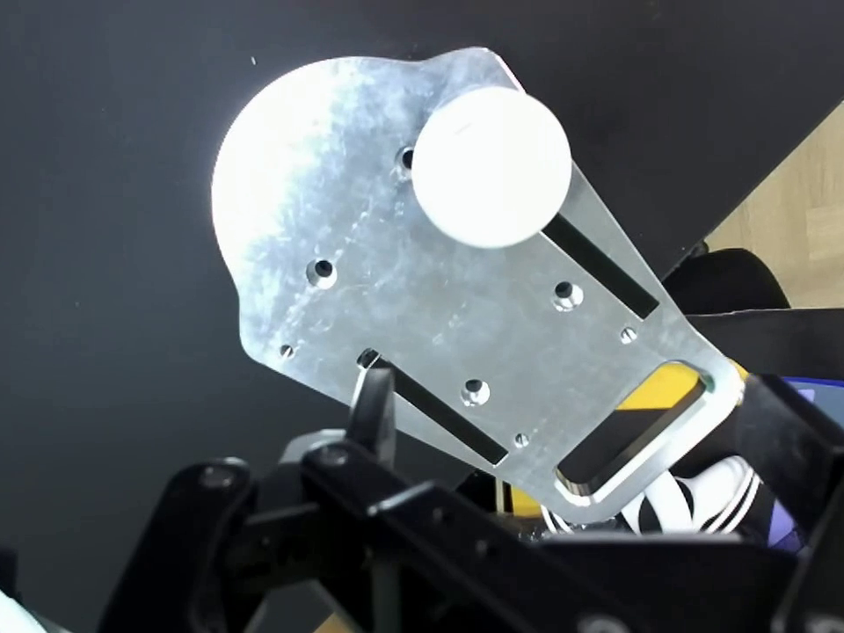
### Please work out how wide the round white cap is.
Options: 11.1 cm | 5.4 cm | 23.0 cm
5.4 cm

### What depth would a depth sensor at the camera report for the round white cap?
Options: 11.4 cm | 20.3 cm | 6.4 cm
20.3 cm

### what is distance of the metal plate to the camera
Options: 9.7 cm | 32.1 cm | 17.6 cm
32.1 cm

